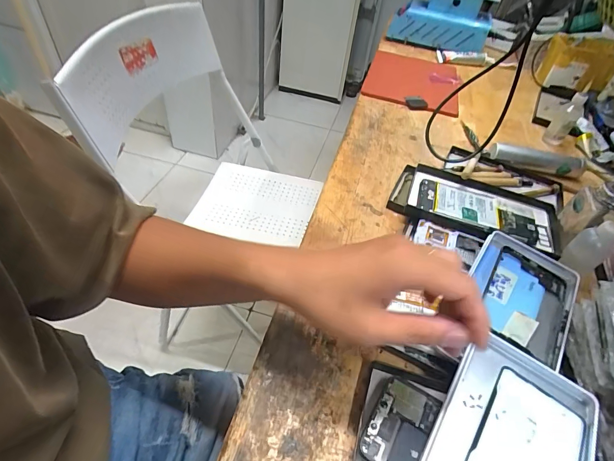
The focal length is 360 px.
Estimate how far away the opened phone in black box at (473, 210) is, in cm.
47.9
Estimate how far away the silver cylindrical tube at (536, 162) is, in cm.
57.7
